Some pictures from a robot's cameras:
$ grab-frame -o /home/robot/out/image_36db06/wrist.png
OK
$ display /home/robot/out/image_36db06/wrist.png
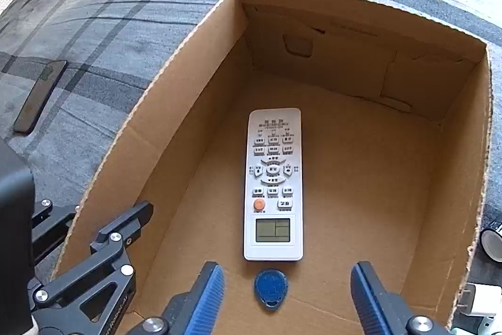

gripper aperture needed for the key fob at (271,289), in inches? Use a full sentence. For the key fob at (271,289), the width is 1.1 inches.
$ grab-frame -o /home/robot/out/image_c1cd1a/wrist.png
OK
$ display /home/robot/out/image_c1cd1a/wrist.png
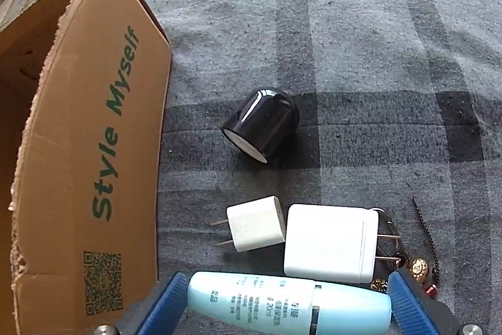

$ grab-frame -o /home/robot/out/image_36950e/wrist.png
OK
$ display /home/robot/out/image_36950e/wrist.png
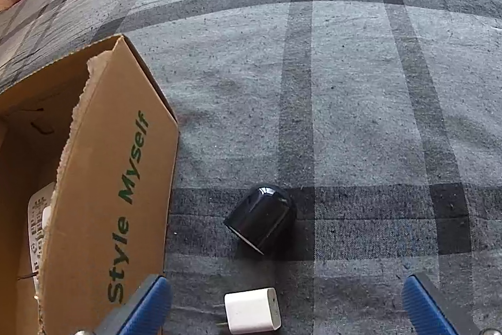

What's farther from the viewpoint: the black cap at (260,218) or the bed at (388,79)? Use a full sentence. Looking at the black cap at (260,218) and the bed at (388,79), the one further back is the bed.
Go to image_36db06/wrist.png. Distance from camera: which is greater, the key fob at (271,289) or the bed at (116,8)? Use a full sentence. Depth comparison of the key fob at (271,289) and the bed at (116,8): the farther is the bed.
